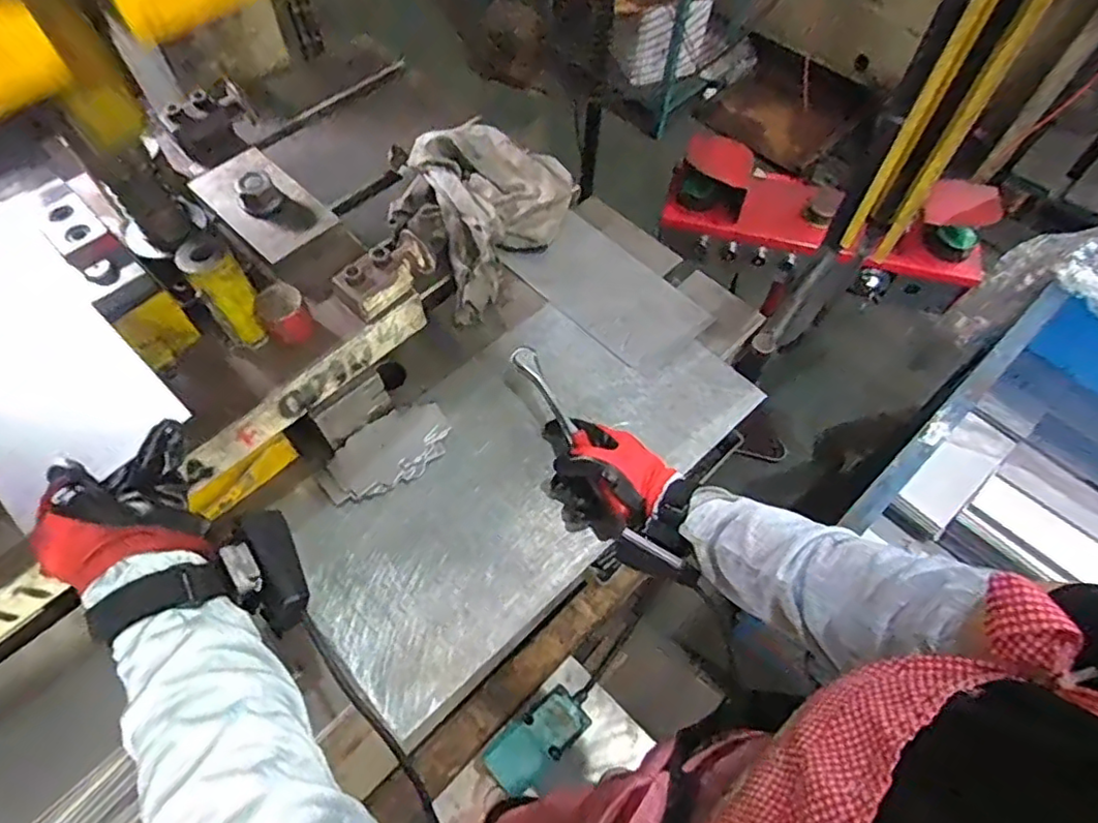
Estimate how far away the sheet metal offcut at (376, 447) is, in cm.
65.5
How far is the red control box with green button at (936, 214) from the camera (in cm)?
110.5
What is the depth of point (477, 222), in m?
0.753
